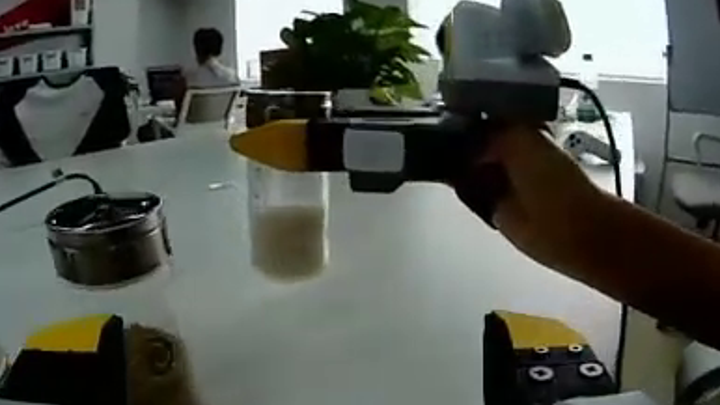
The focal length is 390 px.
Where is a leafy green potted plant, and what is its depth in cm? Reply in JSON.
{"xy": [362, 47], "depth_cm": 91.9}
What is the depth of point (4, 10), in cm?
365.2
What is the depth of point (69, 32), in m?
4.14
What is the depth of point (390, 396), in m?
0.18
